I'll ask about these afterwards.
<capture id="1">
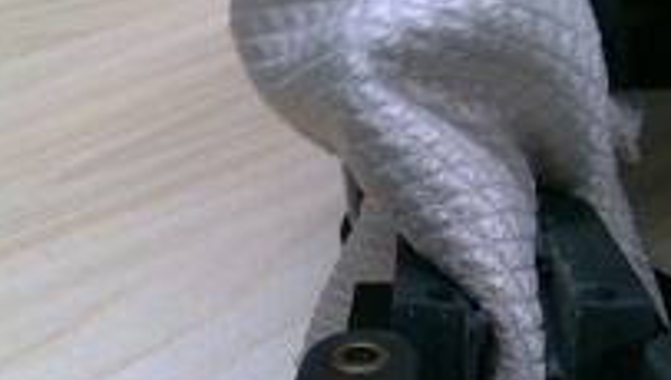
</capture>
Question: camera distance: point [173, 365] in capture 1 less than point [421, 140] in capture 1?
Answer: no

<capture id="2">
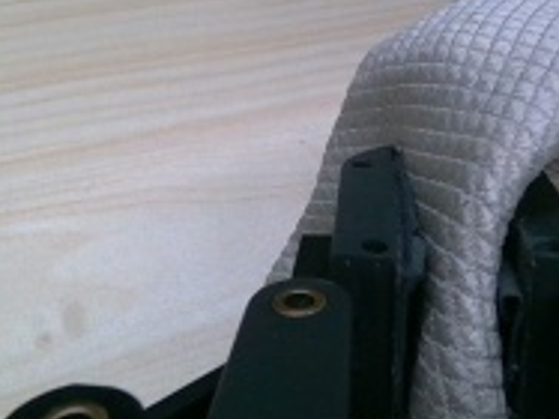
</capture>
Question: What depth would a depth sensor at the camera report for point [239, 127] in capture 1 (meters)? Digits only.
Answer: 0.240

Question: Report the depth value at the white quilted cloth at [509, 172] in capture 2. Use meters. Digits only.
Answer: 0.083

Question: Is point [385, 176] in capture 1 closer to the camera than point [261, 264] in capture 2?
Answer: yes

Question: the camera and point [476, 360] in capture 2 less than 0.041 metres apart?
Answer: no

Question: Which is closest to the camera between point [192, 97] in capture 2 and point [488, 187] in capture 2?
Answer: point [488, 187] in capture 2

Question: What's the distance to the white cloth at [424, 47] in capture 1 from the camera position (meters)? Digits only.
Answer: 0.084

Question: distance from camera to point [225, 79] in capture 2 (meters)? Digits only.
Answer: 0.216

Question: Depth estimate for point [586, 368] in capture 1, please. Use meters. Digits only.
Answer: 0.074

